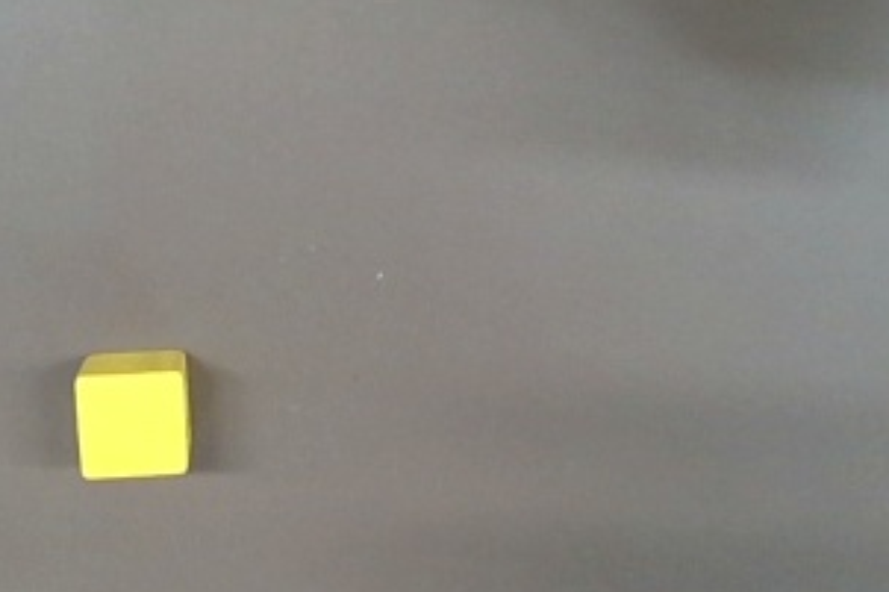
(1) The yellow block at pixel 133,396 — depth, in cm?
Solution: 51.9
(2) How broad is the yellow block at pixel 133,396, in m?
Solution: 0.052
